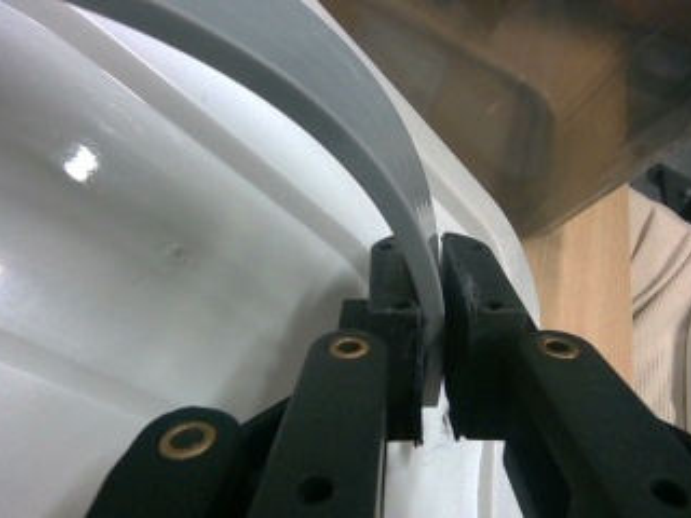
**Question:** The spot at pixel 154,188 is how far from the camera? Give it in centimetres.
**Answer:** 16.2 cm.

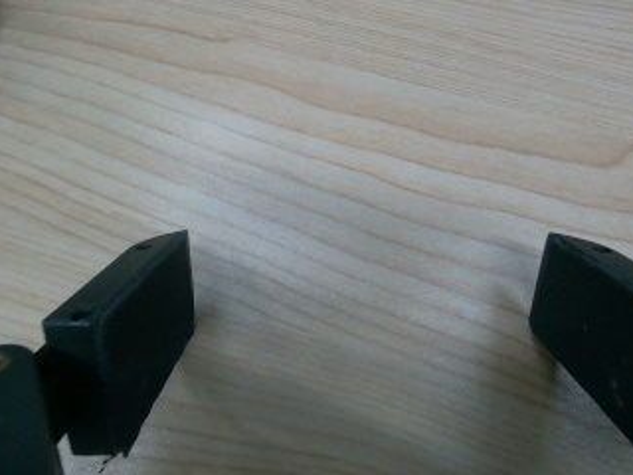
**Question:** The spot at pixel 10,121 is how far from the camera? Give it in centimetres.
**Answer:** 13.2 cm.

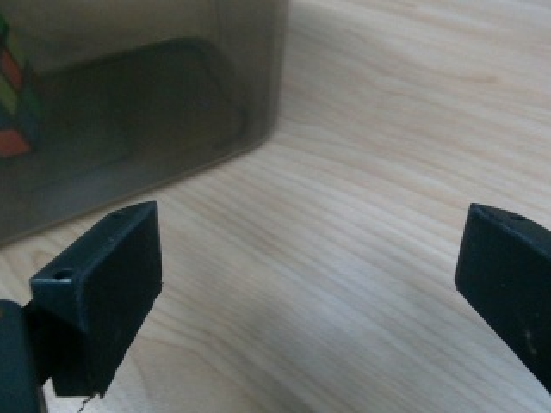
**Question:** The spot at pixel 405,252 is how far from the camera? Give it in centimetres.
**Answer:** 15.0 cm.

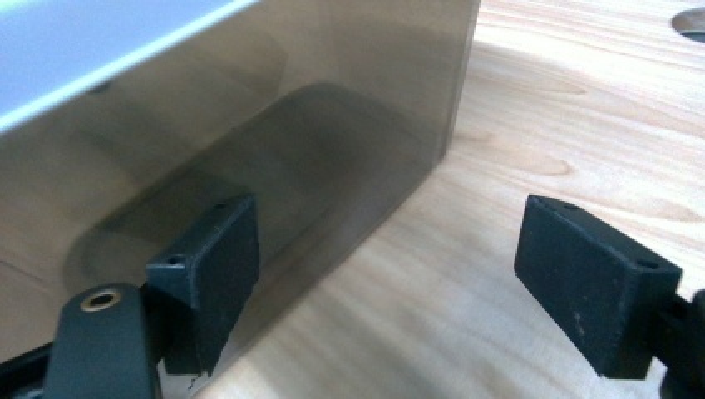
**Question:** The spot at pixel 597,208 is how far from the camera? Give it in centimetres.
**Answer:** 15.9 cm.

